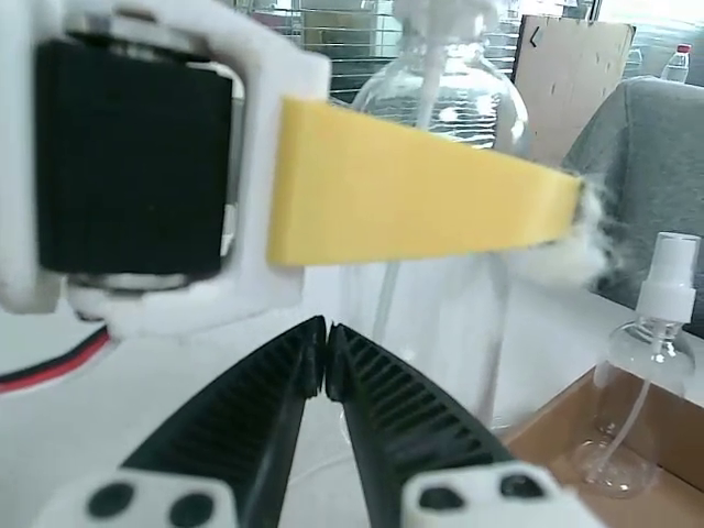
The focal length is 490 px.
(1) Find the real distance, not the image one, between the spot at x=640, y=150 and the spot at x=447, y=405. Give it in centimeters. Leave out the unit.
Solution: 45.5
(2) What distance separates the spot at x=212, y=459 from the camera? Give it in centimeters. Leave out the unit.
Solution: 8.2
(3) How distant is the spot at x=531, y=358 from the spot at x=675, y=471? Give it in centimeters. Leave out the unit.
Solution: 12.4
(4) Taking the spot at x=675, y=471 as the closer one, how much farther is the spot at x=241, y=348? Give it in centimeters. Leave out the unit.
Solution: 6.9
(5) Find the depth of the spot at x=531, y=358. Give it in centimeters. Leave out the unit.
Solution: 41.2
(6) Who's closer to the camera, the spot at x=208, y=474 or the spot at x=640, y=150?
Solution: spot at x=208, y=474
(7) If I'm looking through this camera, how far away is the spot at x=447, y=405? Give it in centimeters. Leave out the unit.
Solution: 9.7
